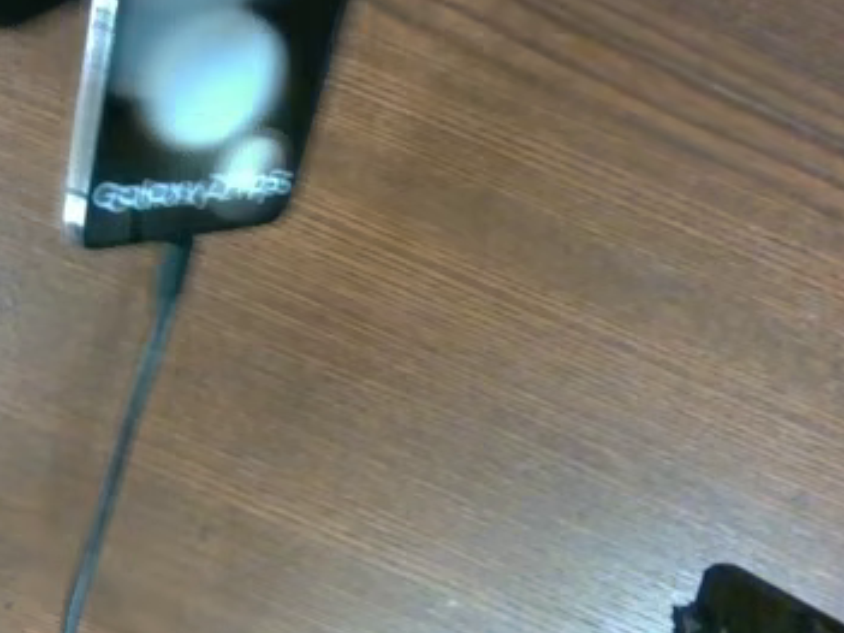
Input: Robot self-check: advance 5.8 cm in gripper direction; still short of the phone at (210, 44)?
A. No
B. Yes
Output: B.
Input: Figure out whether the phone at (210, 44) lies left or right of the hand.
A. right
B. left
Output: B.
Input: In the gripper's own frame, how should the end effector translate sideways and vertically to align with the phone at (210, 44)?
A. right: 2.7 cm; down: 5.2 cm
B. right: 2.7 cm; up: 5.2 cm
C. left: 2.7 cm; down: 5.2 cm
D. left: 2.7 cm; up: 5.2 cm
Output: D.
